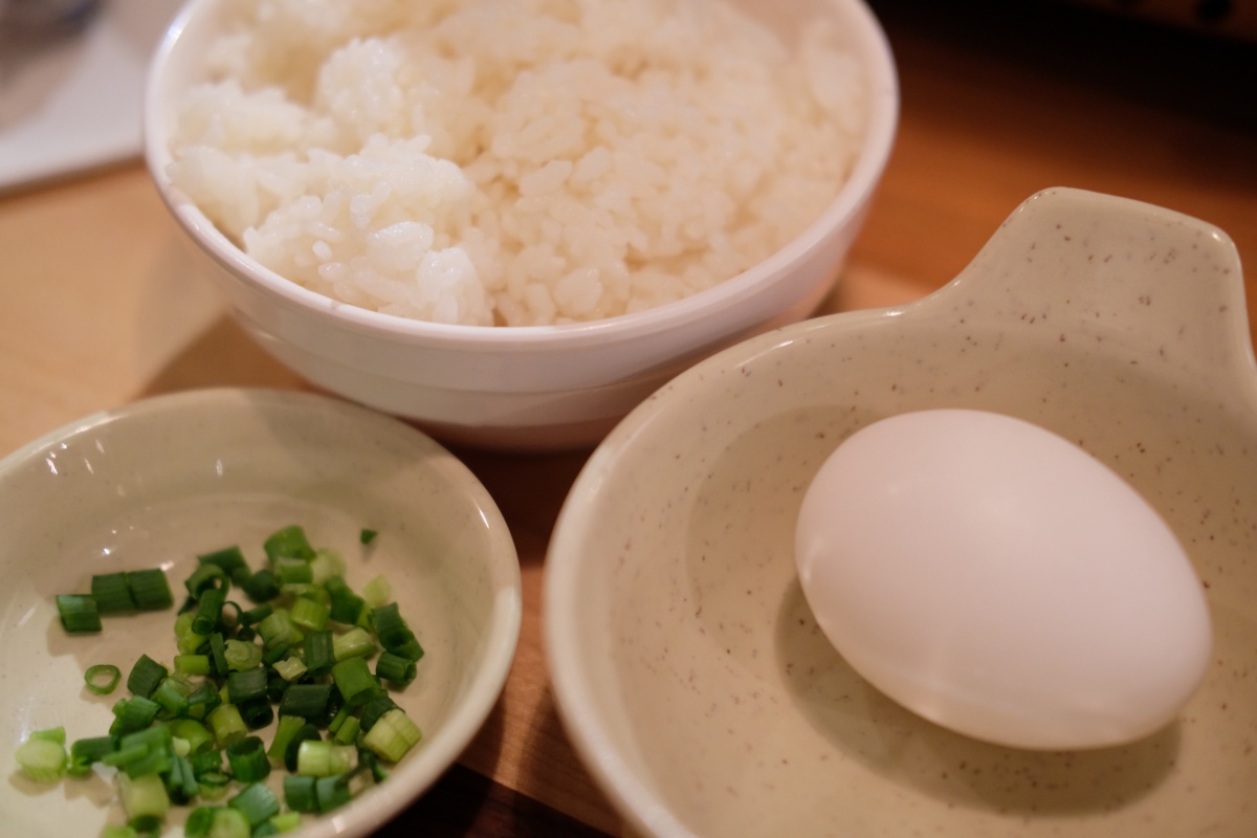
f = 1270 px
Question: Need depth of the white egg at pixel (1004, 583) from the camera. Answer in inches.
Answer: 6.2

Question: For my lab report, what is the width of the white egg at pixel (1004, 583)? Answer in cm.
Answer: 3.9

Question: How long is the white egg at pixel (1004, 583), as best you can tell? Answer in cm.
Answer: 5.5

